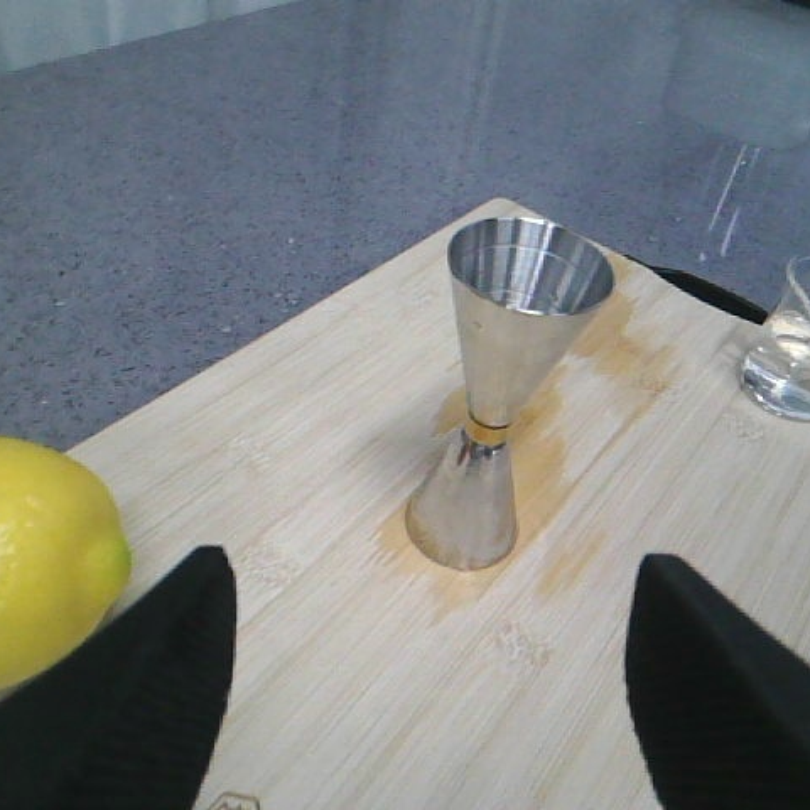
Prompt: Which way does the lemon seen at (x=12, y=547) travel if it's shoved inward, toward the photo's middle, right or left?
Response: right

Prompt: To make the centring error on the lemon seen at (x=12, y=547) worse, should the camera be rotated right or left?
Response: right

